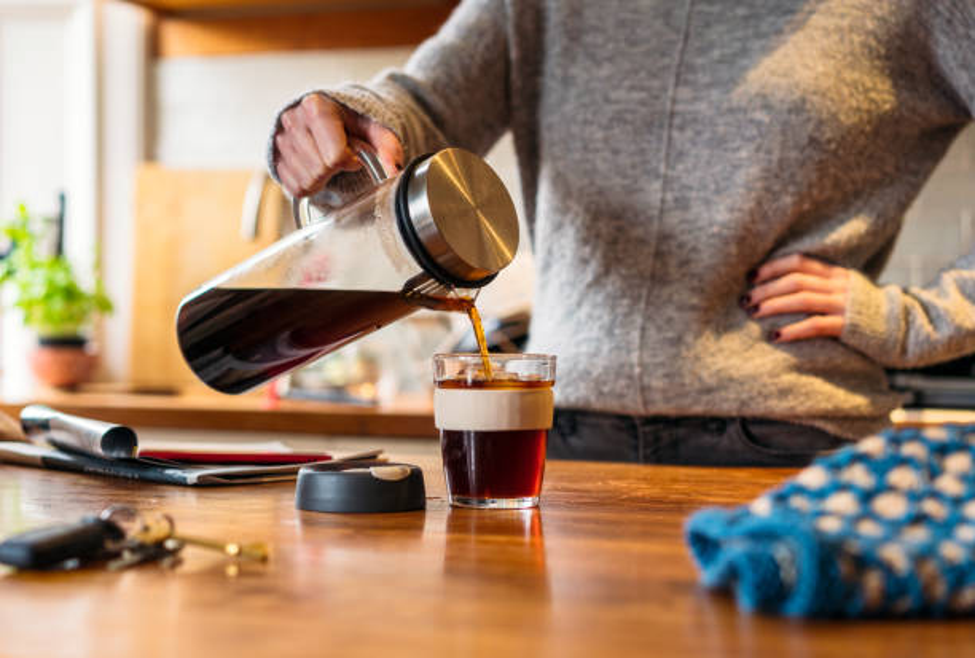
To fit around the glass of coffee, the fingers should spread 0.07 m.
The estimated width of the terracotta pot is 0.11 m.
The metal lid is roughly 0.08 m across.
